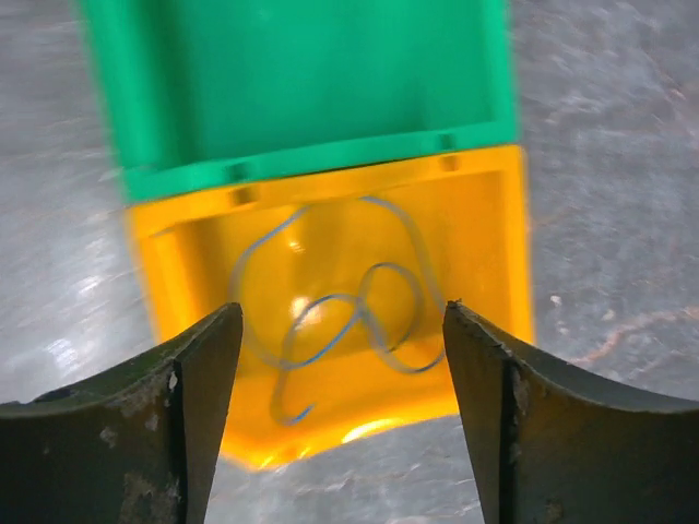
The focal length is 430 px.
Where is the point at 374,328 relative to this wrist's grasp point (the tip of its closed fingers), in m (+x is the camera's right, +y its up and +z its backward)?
(0.019, -0.022, -0.114)

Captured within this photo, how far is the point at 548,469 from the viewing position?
7.6 centimetres

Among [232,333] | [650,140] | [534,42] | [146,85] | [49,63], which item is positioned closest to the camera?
[232,333]

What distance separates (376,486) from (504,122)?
238 mm

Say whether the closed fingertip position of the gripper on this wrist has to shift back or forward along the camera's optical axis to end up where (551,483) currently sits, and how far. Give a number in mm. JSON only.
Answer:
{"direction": "back", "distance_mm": 74}

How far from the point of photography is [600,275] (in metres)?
0.301

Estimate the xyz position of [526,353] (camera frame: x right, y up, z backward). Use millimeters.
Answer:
(42, -21, -99)

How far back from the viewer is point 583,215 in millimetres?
292

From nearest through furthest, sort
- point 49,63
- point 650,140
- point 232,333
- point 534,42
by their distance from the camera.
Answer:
point 232,333, point 49,63, point 534,42, point 650,140

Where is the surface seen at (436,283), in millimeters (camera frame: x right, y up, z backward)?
(55, -13, -267)

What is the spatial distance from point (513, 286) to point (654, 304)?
0.630ft

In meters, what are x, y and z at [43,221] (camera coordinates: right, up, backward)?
(-0.161, 0.022, -0.224)

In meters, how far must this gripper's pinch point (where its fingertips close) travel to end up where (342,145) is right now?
0.070

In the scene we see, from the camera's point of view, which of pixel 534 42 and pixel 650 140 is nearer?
pixel 534 42

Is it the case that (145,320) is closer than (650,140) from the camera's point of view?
Yes

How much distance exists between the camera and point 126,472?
73 millimetres

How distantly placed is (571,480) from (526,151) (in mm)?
248

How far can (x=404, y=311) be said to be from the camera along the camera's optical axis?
0.875 feet

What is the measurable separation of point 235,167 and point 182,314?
0.078m

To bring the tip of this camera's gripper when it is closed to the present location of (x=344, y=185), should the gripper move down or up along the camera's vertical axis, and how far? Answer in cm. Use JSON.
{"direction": "up", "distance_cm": 5.0}

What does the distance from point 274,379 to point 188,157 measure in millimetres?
132

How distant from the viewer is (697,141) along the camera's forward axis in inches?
11.99

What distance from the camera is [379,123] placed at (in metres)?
0.252

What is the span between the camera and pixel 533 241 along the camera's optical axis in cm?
28.6

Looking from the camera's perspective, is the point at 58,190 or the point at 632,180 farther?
the point at 632,180

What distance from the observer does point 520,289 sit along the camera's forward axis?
0.652 ft

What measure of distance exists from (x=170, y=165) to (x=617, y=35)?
0.295 m
